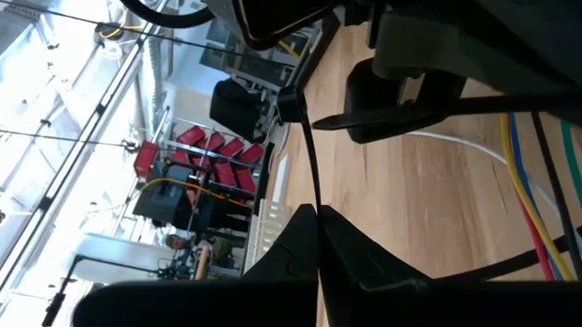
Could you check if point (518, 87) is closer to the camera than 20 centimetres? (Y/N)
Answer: Y
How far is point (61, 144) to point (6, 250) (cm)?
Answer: 103.1 centimetres
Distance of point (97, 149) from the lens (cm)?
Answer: 325.6 centimetres
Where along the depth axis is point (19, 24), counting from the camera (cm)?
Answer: 233.6 centimetres
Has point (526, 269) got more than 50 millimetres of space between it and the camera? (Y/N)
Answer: Y
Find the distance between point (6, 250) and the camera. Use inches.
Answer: 103.0 inches
